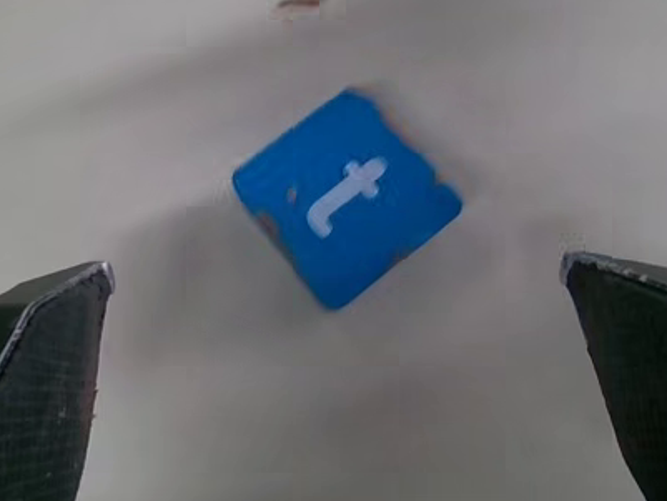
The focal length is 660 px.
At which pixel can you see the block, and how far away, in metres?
(345, 215), 0.114 metres

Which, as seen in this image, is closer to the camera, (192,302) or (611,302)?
(611,302)

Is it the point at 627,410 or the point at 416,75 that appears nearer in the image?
the point at 627,410

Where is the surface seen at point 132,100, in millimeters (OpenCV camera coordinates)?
(-40, -30, 127)

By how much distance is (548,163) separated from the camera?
5.04 inches

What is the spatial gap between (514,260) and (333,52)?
0.177ft

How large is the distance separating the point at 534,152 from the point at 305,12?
2.11 inches

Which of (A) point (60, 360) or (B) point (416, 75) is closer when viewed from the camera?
(A) point (60, 360)

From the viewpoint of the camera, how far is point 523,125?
0.426 feet

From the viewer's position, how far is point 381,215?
0.114 metres

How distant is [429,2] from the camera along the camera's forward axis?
0.442 ft

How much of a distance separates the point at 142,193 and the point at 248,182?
0.022m

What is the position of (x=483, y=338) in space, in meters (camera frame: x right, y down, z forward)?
(0.026, 0.016, 0.119)

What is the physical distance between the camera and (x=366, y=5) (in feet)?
0.439

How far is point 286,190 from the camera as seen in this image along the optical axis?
0.378ft

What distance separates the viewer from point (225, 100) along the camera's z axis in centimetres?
12.8

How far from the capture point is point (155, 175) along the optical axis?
0.124 metres

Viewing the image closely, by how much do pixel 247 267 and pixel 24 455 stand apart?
2.36 inches
